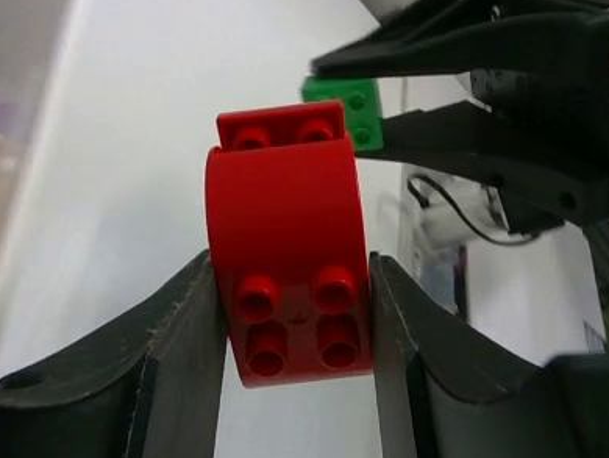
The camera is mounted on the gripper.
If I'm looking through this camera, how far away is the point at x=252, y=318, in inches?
5.2 in.
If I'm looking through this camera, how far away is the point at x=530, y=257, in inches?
34.4 in.
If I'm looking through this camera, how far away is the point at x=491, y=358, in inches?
3.2 in.
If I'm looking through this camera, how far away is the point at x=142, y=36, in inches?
16.5 in.
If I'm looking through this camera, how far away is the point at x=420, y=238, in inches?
24.5 in.
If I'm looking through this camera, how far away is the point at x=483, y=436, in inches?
1.9 in.
